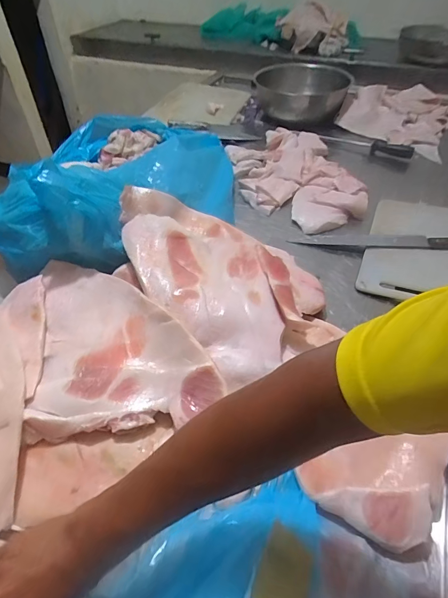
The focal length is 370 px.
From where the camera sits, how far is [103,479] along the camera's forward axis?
467mm

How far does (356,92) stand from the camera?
4.263ft

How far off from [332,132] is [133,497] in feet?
3.944

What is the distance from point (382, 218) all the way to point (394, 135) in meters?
0.493

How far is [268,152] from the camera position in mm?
1060

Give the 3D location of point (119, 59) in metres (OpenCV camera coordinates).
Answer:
(-0.621, -1.417, 2.164)

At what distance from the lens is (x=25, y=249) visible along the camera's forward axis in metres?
0.623

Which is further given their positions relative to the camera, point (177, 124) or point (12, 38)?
point (12, 38)

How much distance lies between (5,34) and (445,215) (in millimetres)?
2324

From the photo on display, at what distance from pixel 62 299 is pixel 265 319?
335mm

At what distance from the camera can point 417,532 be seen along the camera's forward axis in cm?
40.7

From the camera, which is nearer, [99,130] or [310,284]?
[310,284]

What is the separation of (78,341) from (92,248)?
0.540 feet

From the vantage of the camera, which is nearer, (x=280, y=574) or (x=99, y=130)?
(x=280, y=574)

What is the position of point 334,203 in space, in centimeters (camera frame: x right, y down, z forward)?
(26.0, -22.6, 86.4)

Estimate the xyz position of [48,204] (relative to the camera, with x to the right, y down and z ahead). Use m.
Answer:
(-0.273, -0.147, 0.569)

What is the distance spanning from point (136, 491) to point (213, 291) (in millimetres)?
334

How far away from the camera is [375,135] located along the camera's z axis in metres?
1.206

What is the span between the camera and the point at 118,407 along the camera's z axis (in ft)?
1.628

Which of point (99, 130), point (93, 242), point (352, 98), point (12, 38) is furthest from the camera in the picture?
point (12, 38)

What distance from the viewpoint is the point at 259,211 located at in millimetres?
883

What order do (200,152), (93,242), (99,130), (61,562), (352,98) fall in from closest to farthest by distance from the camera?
(61,562)
(93,242)
(200,152)
(99,130)
(352,98)

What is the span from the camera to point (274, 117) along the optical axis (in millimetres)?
1253
